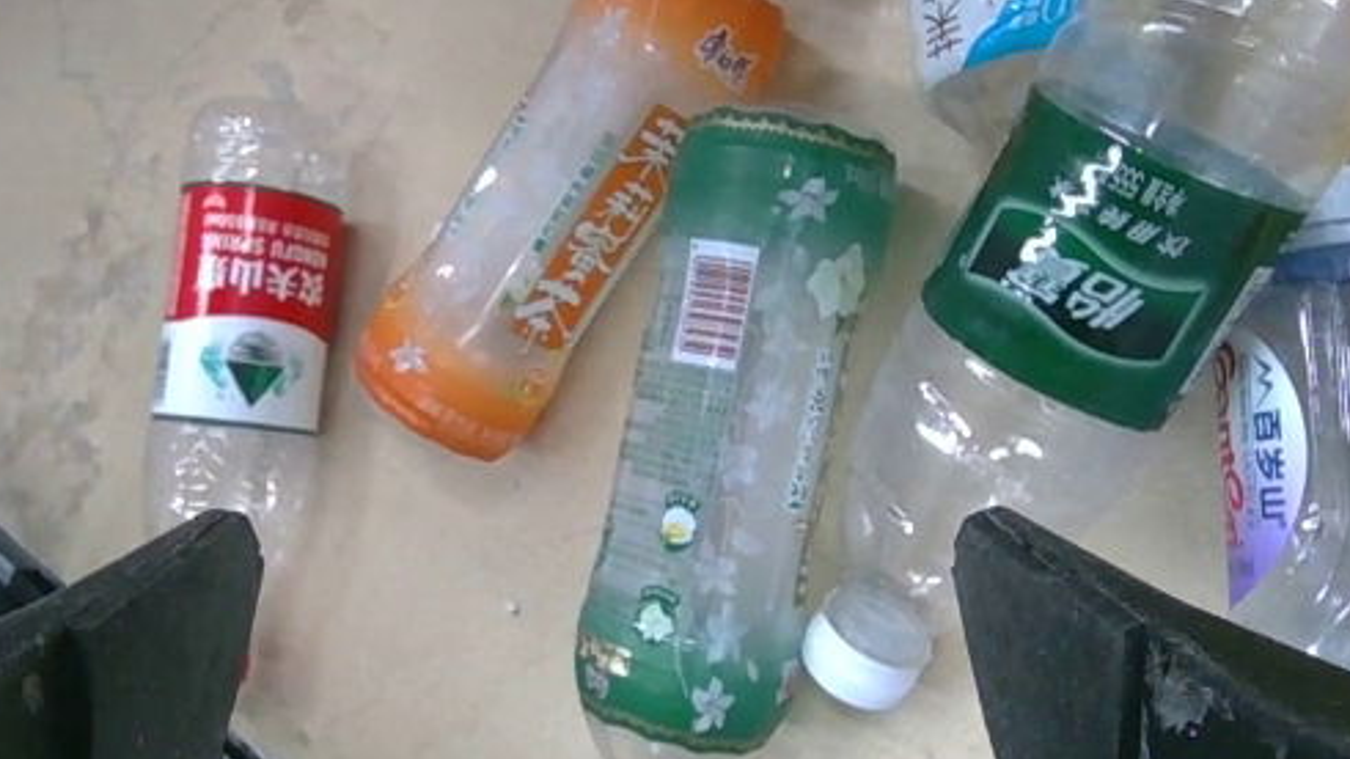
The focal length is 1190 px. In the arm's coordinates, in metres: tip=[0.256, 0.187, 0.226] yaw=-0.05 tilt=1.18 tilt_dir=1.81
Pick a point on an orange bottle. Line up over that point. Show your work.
Orange bottle: pixel (669, 45)
Going straight down, the gripper lands at: (1053, 587)
Gap right in the image: about -0.082 m
Gap up in the image: about 0.156 m
Image right, in the arm's axes = (cos(yaw), sin(yaw)) = (cos(-0.05), sin(-0.05)) = (0.999, -0.050)
Image up, in the arm's axes = (-sin(yaw), cos(yaw)) = (0.050, 0.999)
Move = gap right * image right + gap up * image up = -0.082 * (0.999, -0.050) + 0.156 * (0.050, 0.999) = (-0.074, 0.160) m
New position = tip + move = (0.256, 0.187) + (-0.074, 0.160) = (0.182, 0.347) m
Length of the move = sqrt((-0.074)^2 + 0.160^2) = 0.176 m
Already lined up (within 0.02 m)? 0.176 >= 0.02, so no
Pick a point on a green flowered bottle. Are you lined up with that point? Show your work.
Green flowered bottle: pixel (776, 224)
Going straight down, the gripper lands at: (1053, 587)
Gap right in the image: about -0.049 m
Gap up in the image: about 0.095 m
Image right, in the arm's axes = (cos(yaw), sin(yaw)) = (cos(-0.05), sin(-0.05)) = (0.999, -0.050)
Image up, in the arm's axes = (-sin(yaw), cos(yaw)) = (0.050, 0.999)
Move = gap right * image right + gap up * image up = -0.049 * (0.999, -0.050) + 0.095 * (0.050, 0.999) = (-0.044, 0.097) m
New position = tip + move = (0.256, 0.187) + (-0.044, 0.097) = (0.212, 0.284) m
Length of the move = sqrt((-0.044)^2 + 0.097^2) = 0.107 m
Lined up (within 0.02 m)? 0.107 >= 0.02, so no
